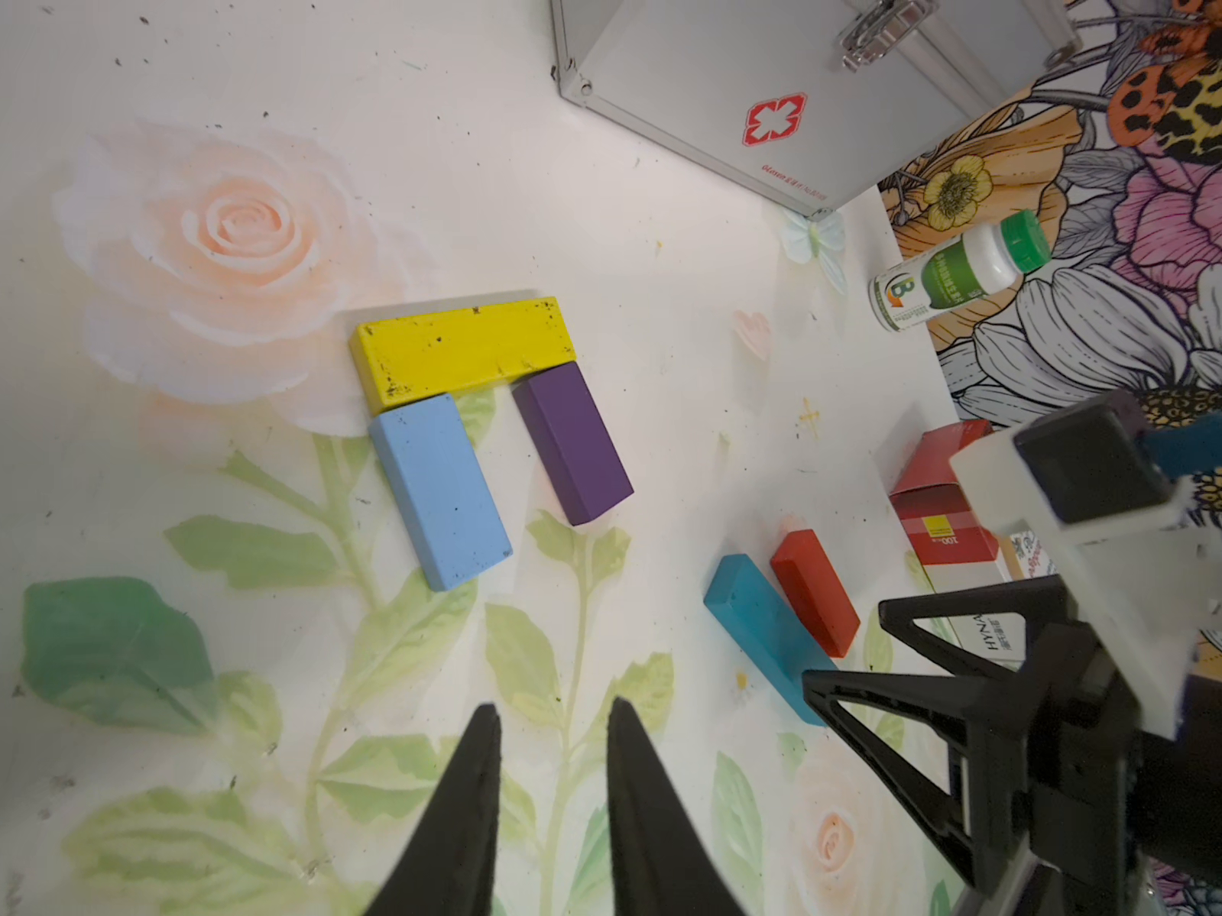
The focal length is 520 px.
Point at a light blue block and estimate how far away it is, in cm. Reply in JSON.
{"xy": [449, 513], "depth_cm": 18.0}
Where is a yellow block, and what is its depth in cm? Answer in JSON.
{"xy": [434, 354], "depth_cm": 19.2}
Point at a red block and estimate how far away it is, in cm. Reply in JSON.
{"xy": [801, 564], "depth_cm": 28.2}
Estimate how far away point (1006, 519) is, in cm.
17.9
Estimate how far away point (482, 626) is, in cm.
19.1
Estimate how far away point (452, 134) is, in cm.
24.0
